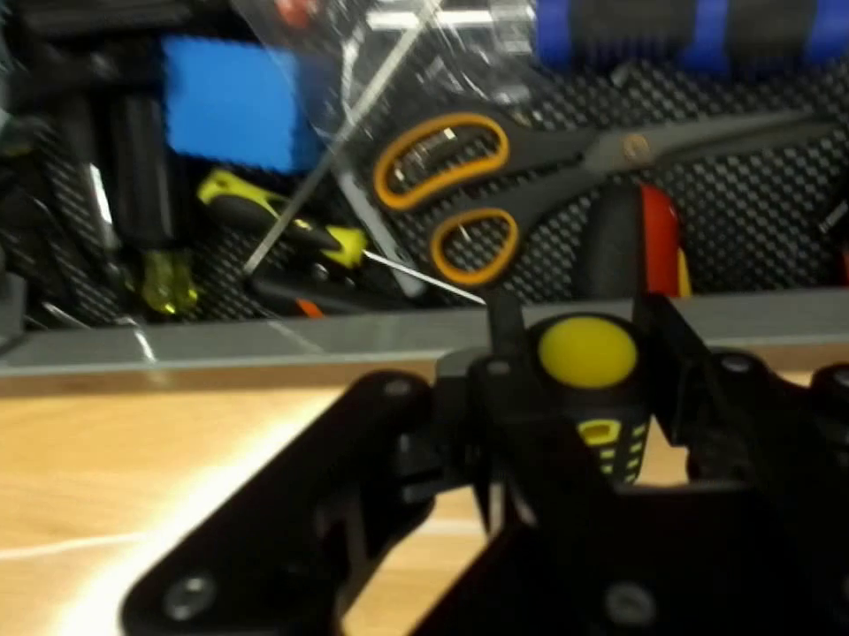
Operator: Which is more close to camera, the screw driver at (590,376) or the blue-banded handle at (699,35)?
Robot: the screw driver
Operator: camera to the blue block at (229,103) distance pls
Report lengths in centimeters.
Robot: 30.0cm
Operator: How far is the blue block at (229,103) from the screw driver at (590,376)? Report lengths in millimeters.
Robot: 242mm
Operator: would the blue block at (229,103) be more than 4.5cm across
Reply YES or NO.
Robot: YES
